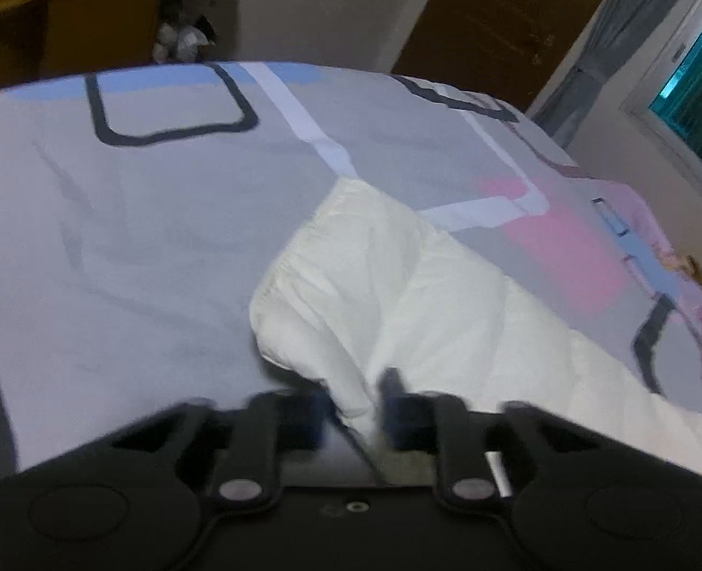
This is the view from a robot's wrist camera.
Estimate the true distance between the spot at pixel (482, 2) and the spot at pixel (166, 87). Report lengths in centimeters.
approximately 201.5 cm
Of the wooden desk seen at (75, 17) and the spot at pixel (323, 340), which one is farther from the camera?
the wooden desk seen at (75, 17)
For this image, is the spot at pixel (56, 325) less than 5.3 cm away from the camera? Return a boolean.
false
which one is more distant the spot at pixel (482, 2) or the spot at pixel (174, 252)
the spot at pixel (482, 2)
Find the distance between the wooden desk seen at (75, 17) and the spot at pixel (259, 331). Report lengths in centimeters.
approximately 114.1 cm
Range to the spot at pixel (259, 331) (centimeters)?
approximately 13.4 cm
Looking at this photo, is the spot at pixel (166, 87) or the spot at pixel (309, 368) farther from where the picture was taken?
the spot at pixel (166, 87)
